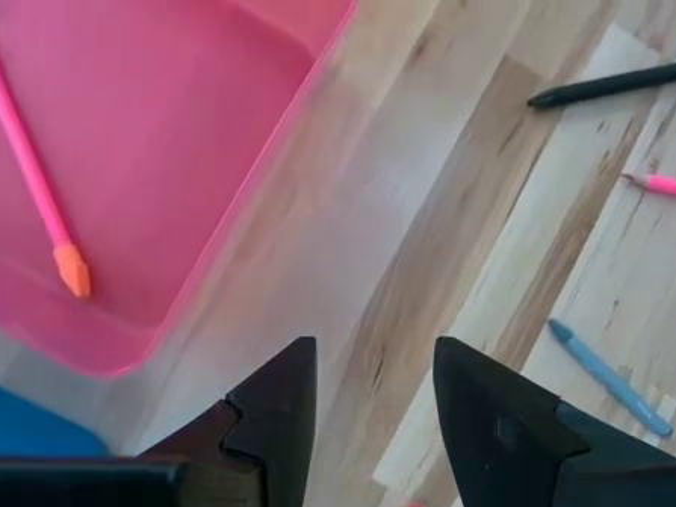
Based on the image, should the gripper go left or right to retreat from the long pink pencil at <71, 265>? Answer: right
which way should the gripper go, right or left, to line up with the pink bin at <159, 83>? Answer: left
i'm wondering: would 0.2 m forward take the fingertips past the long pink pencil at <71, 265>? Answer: yep
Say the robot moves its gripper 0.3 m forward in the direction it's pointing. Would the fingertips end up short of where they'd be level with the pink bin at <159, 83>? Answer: nope
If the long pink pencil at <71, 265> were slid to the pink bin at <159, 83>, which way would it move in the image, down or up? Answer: up
